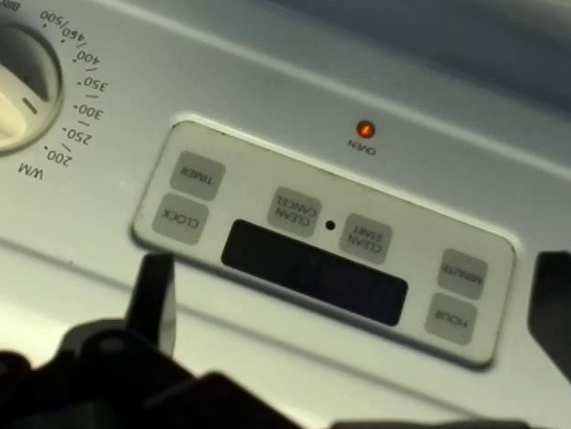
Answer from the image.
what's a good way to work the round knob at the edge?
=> grip its sides and twist gently
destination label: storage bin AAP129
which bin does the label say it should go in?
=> it should go in bin AAP129.
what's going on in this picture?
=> a black gripper is in front of an upside-down view of a white oven control panel with grey buttons, a dark display, a lit indicator light and part of a temperature knob.
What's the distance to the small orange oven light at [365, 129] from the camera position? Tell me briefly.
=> About 10.7 inches.
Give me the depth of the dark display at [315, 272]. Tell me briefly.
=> 10.1 inches or so.
